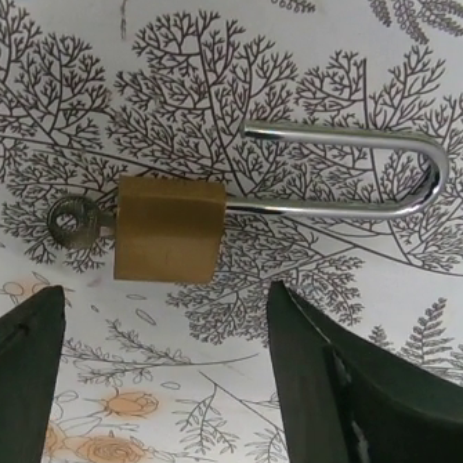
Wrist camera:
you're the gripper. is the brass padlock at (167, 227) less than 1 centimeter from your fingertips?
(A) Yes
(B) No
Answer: B
